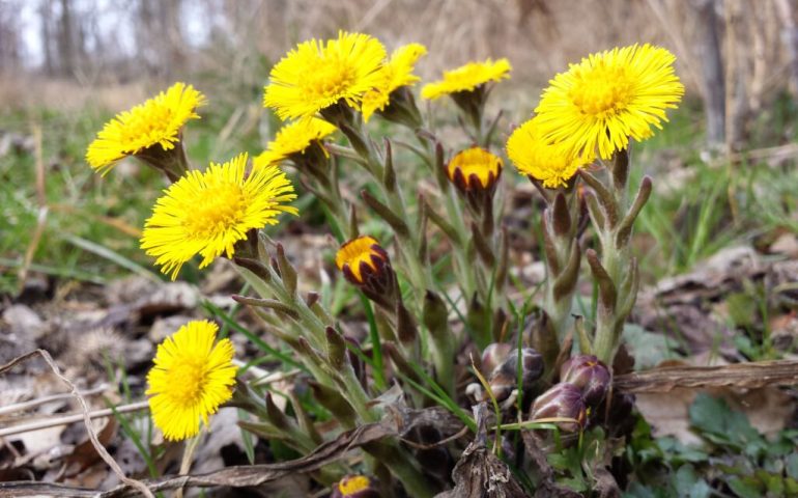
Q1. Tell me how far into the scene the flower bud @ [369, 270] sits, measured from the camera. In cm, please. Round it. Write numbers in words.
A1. nineteen centimetres

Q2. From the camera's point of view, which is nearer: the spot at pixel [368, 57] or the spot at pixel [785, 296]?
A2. the spot at pixel [368, 57]

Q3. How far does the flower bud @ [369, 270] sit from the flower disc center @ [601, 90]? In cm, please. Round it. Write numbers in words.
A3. six centimetres

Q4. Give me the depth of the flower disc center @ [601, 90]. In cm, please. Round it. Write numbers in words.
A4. seventeen centimetres

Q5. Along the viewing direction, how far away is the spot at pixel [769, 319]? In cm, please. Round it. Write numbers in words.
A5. twenty-eight centimetres

